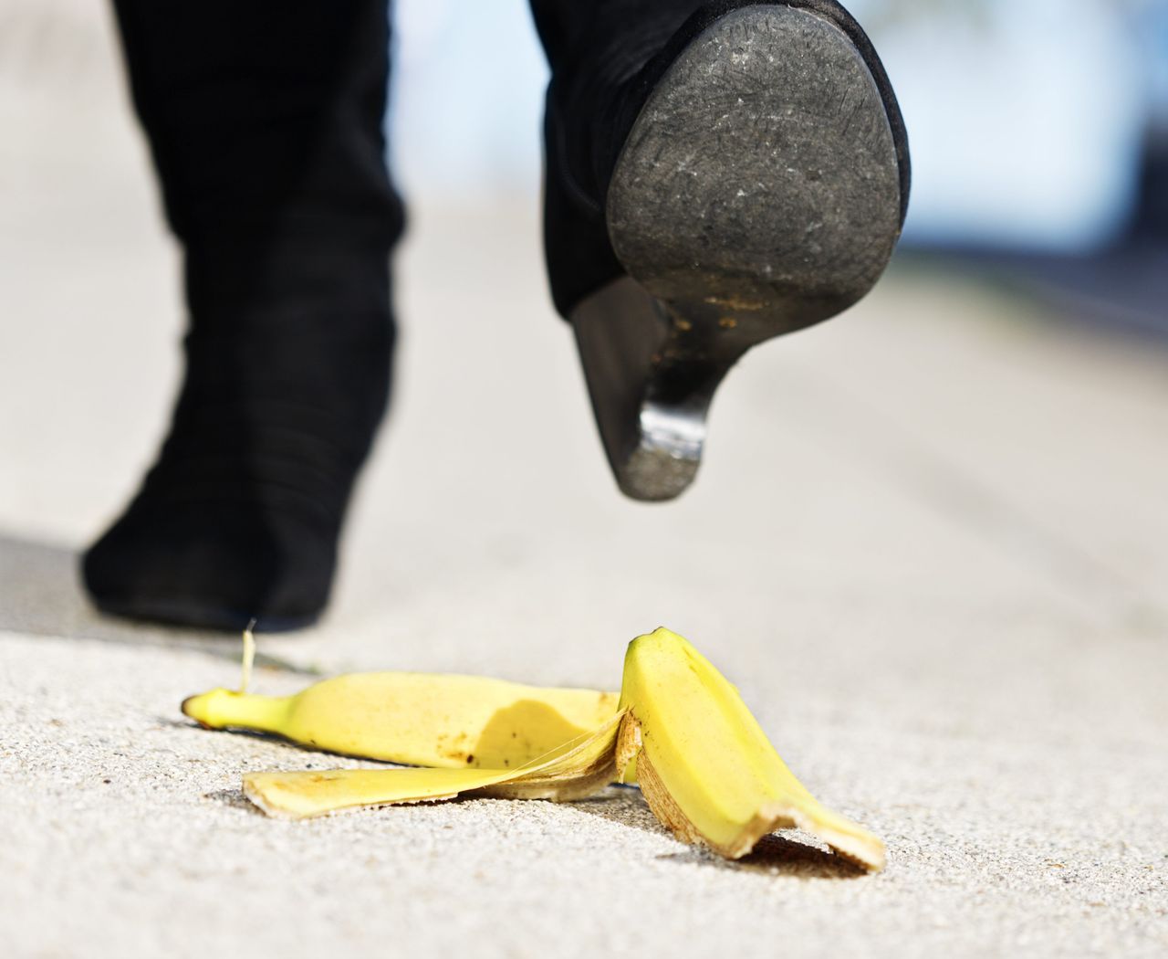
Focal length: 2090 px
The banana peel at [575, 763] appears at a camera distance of 25.6 inches.
